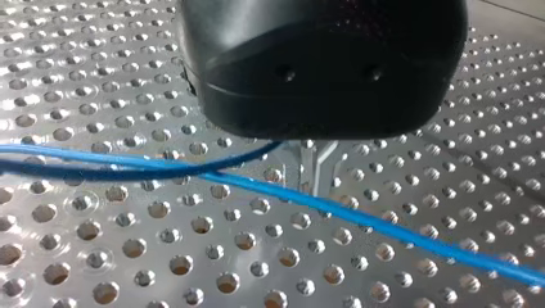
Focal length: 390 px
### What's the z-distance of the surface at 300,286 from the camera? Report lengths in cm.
16.0 cm

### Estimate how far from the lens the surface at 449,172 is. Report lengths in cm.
21.8 cm

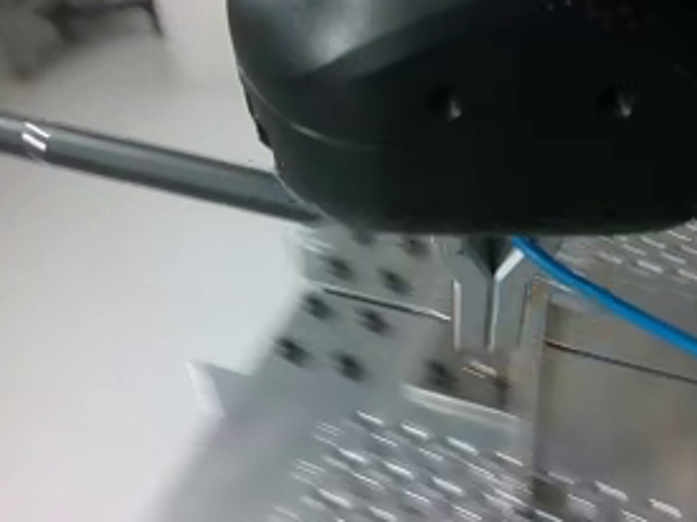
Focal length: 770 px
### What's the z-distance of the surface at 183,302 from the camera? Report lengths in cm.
148.4 cm

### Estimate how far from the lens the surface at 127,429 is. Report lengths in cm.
129.6 cm

